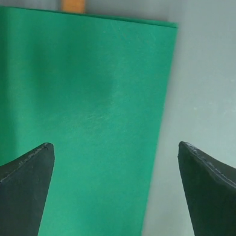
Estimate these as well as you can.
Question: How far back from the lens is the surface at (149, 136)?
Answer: ~26.4 centimeters

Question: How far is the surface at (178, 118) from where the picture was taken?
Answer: ~27.5 centimeters

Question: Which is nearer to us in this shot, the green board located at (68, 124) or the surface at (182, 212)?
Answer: the green board located at (68, 124)

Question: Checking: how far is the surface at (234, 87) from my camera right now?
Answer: ~26.2 centimeters

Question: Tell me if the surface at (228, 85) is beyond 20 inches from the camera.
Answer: no

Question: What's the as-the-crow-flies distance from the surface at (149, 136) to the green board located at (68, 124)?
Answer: ~9.0 centimeters

